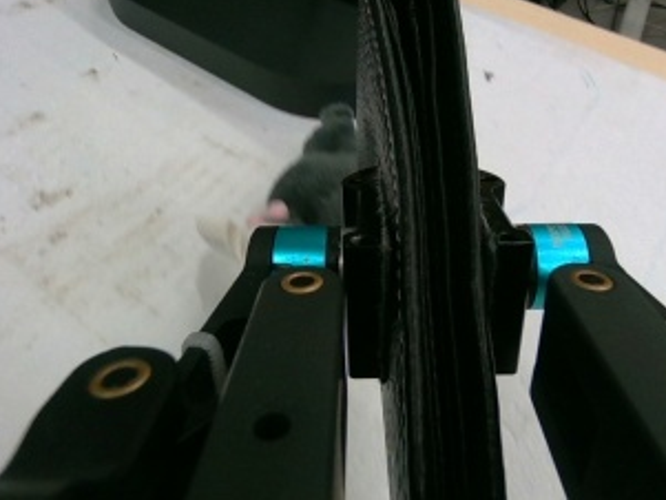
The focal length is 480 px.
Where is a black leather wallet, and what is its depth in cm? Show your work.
Pixel: (414, 111)
Edges: (381, 238), (478, 229)
Apparent size = sqrt((478 - 381)**2 + (238 - 229)**2) = 97 px
Physical size ~ 1.8 cm
Depth = focal length * physical size / apparent size = 480 * 1.8 / 97 = 8.9 cm
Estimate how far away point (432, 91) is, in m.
0.087
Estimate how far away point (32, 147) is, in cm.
28.5
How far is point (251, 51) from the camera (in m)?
0.339
